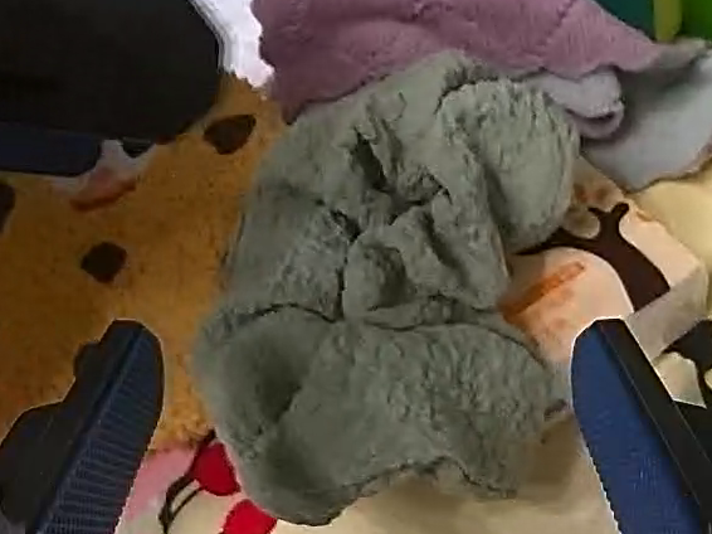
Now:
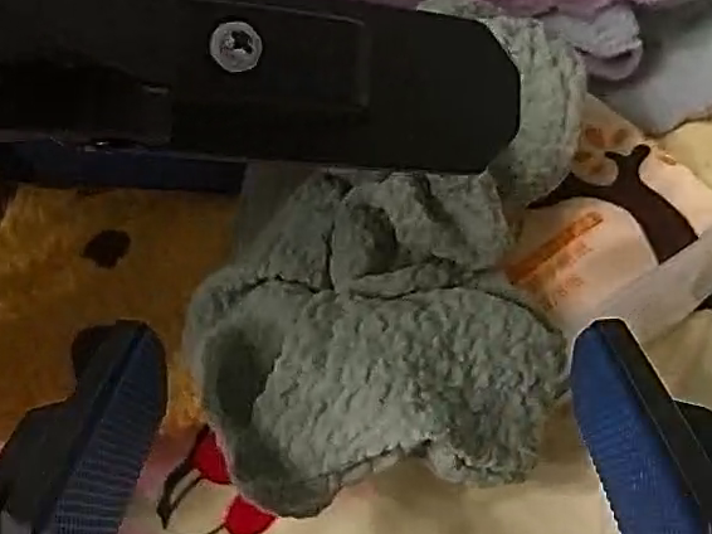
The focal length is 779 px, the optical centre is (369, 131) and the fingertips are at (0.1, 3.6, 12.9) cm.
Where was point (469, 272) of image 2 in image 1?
[471, 310]
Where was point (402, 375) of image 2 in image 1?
[419, 399]
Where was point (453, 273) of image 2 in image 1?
[455, 310]
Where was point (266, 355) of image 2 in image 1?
[286, 375]
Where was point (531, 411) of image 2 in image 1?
[525, 434]
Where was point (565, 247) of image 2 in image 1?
[551, 292]
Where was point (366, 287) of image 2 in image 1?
[379, 319]
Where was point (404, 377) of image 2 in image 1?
[421, 400]
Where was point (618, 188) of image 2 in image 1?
[600, 240]
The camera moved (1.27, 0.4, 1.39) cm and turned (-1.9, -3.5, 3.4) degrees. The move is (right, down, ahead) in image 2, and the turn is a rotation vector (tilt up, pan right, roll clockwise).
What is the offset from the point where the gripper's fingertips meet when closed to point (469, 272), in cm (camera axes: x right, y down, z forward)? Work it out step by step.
Same point in image 1: (471, 310)
Lens distortion: small
Corrected for the turn = (471, 310) rotated by (1.9, 3.5, -3.4) degrees = (529, 277)
Parallax in x = 529 - 469 = 60 px
Pixels from centre = 529 - 369 = 160 px
Depth = (focal length · move right - pixels from centre · move ahead) / parallax = (779 · 1.27 - 160 · 1.39) / 60 = (989.33 - 222.4) / 60 = 766.93 / 60 = 12.8 cm
Right of the camera = (x - centre x) · depth / focal length = (469 - 369) · 12.8 / 779 = 1.6 cm
Down from the camera = (y - centre y) · depth / focal length = (272 - 131) · 12.8 / 779 = 2.3 cm
From the fingertips = (right, down, depth) - fingertips = (1.6, 2.3, 12.8) - (0.1, 3.6, 12.9) = (1.5, -1.3, -0.1) cm
Between the fingers? maybe
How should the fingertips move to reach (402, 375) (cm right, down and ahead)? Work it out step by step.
Same point in image 1: (419, 399)
Lens distortion: small
Corrected for the turn = (419, 399) rotated by (1.9, 3.5, -3.4) degrees = (481, 367)
Parallax in x = 481 - 402 = 79 px
Pixels from centre = 481 - 369 = 112 px
Depth = (focal length · move right - pixels from centre · move ahead) / parallax = (779 · 1.27 - 112 · 1.39) / 79 = (989.33 - 155.68) / 79 = 833.65 / 79 = 10.6 cm
Right of the camera = (x - centre x) · depth / focal length = (402 - 369) · 10.6 / 779 = 0.4 cm
Down from the camera = (y - centre y) · depth / focal length = (375 - 131) · 10.6 / 779 = 3.3 cm
From the fingertips = (right, down, depth) - fingertips = (0.4, 3.3, 10.6) - (0.1, 3.6, 12.9) = (0.3, -0.3, -2.3) cm
Between the fingers? yes
